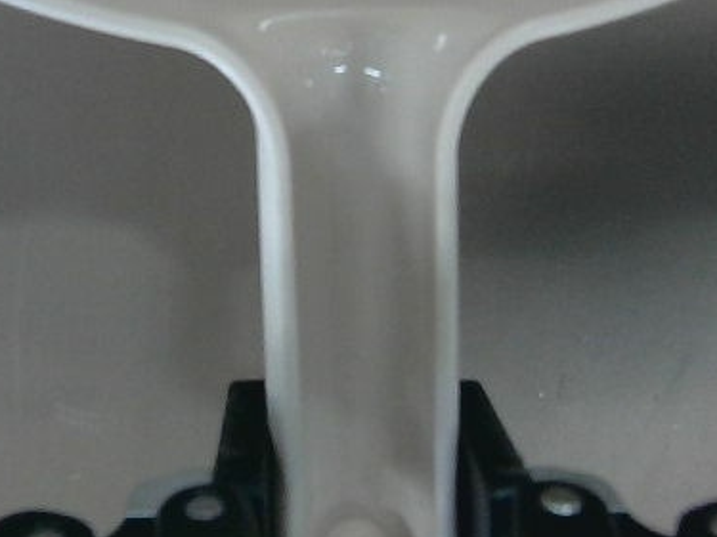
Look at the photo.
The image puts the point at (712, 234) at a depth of nine inches.
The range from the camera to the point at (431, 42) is six inches.
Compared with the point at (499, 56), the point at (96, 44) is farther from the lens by two inches.
